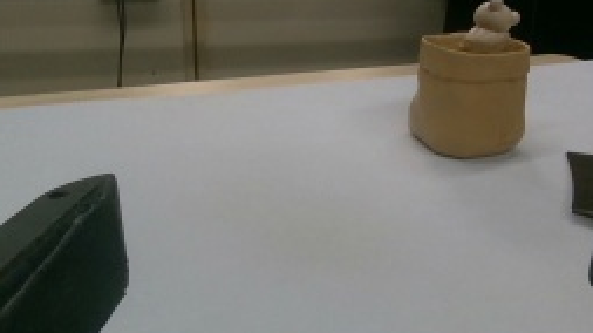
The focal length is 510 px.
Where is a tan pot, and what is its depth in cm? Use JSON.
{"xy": [467, 106], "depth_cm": 34.8}
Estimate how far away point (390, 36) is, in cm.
180.4
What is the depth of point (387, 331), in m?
0.22
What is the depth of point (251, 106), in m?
0.44
